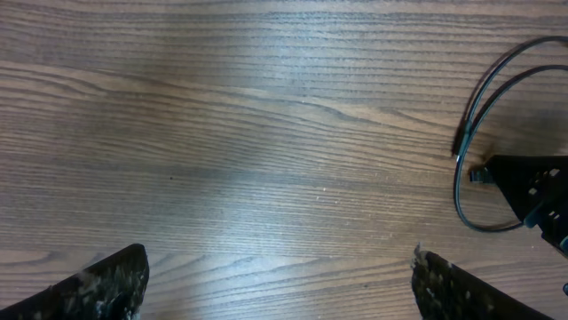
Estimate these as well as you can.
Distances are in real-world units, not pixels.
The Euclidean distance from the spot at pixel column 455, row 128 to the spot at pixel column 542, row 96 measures 10 cm.
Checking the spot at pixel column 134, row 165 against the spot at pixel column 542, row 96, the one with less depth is the spot at pixel column 134, row 165.
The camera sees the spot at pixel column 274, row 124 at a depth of 25 cm.
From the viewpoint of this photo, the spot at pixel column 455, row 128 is 28 cm away.
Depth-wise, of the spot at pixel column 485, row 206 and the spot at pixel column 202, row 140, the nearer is the spot at pixel column 202, row 140.
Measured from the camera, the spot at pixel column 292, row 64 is 24 cm away.
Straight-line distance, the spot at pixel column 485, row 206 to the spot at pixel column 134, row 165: 36 cm.
